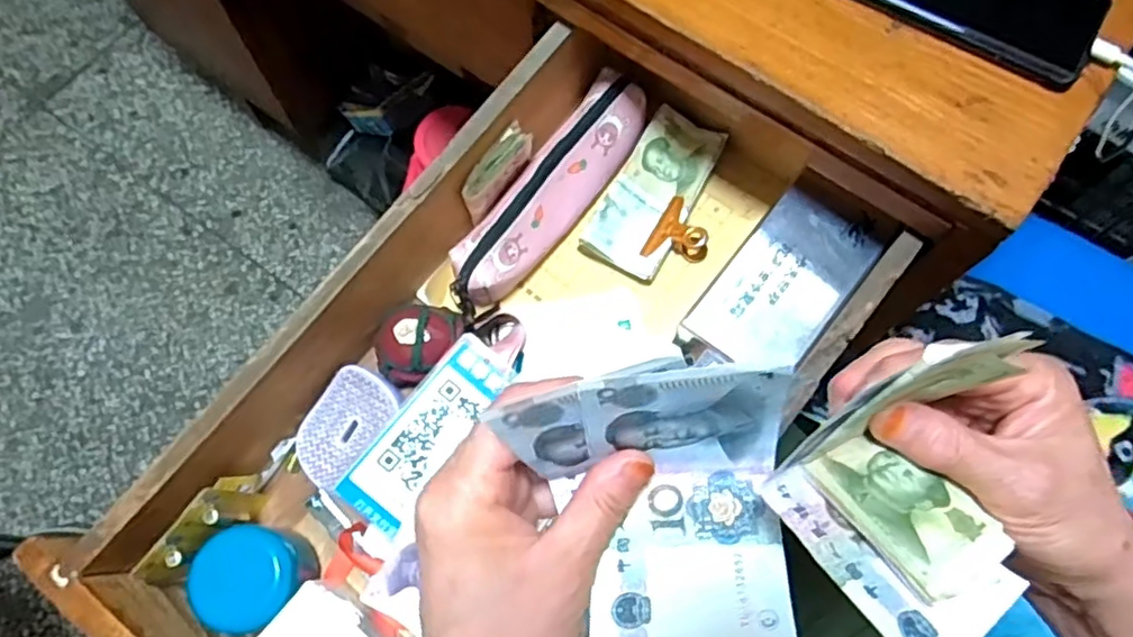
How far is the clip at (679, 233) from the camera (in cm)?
55.3
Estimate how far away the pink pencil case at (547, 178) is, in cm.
55.2
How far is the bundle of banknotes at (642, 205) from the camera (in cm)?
55.9
